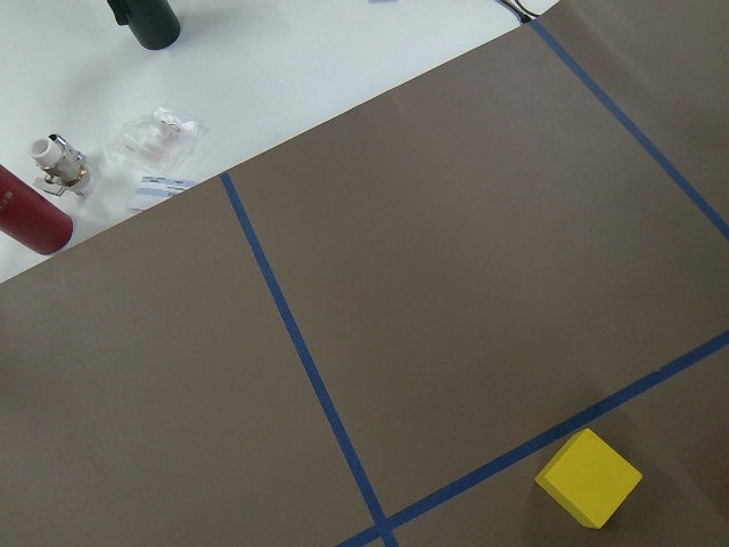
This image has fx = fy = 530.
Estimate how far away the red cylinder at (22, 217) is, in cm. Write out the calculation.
True size: about 6.0 cm
Edges: (10, 235), (40, 195)
Size in the image = sqrt((40 - 10)^2 + (235 - 195)^2) = 50 px
Depth = focal length * true size / size in the image = 530 * 6.0 / 50 = 63.6 cm
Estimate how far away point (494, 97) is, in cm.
58.1
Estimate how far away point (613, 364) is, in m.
0.459
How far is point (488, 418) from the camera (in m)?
0.457
